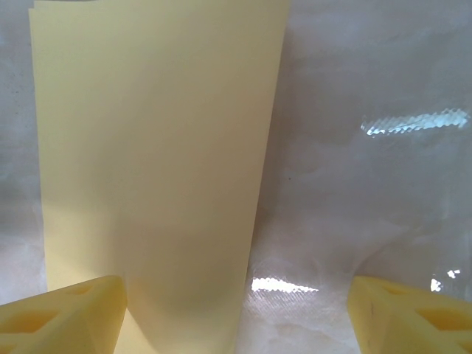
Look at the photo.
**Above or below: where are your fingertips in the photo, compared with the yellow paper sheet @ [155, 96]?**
Below.

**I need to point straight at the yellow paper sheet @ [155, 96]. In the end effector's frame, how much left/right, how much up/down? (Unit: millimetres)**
Left 26 millimetres, then up 57 millimetres.

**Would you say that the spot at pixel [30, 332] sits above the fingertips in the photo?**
No.

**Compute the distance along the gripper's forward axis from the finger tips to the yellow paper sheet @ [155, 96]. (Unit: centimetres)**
Roughly 2.4 centimetres.

